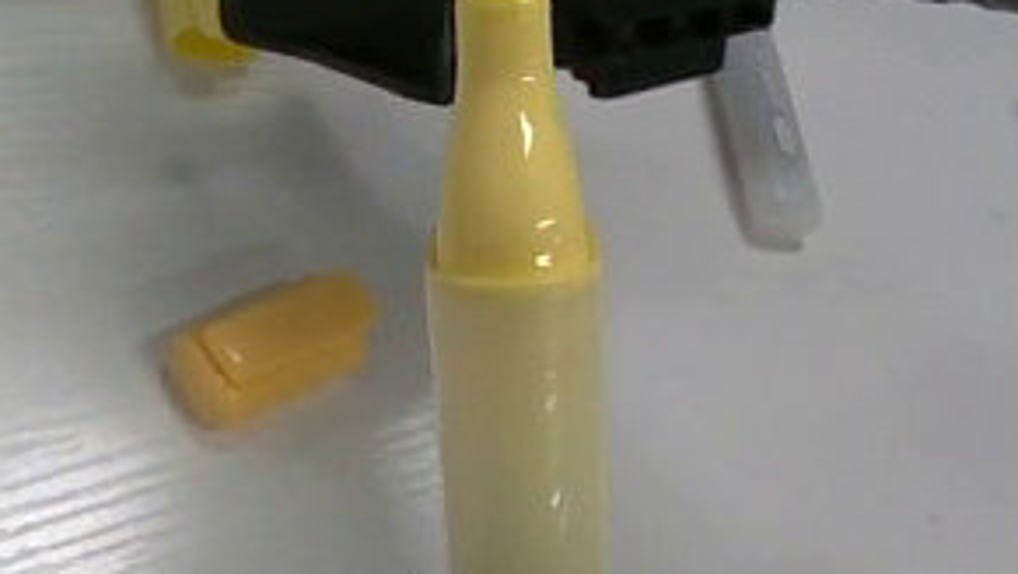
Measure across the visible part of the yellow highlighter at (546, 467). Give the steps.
True span ≈ 1.3 cm
Endpoints: (445, 473), (605, 464)
Apparent span = √((605 − 445)² + (473 − 464)²) = 160 px
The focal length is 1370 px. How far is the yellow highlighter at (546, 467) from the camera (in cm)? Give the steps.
Depth = focal length × true span / apparent span = 1370 × 1.3 / 160 = 11.1 cm
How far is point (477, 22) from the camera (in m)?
0.103
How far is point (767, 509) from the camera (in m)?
0.363
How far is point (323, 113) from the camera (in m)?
0.345
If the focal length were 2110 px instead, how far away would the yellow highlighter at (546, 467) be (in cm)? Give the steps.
Depth = focal length × true span / apparent span = 2110 × 1.3 / 160 = 17.1 cm
